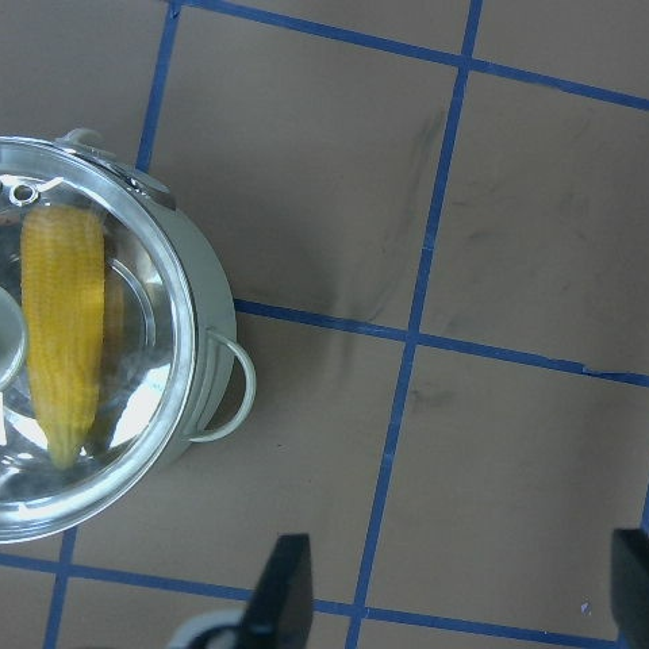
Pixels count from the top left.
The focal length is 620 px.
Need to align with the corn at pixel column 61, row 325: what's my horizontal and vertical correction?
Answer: Left: 24.7 centimetres, then up: 3.4 centimetres.
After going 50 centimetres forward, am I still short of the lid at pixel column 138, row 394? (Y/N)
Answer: N.
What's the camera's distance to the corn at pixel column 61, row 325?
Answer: ~41.6 centimetres.
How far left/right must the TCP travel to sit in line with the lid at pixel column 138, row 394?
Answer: Left: 21.6 centimetres.
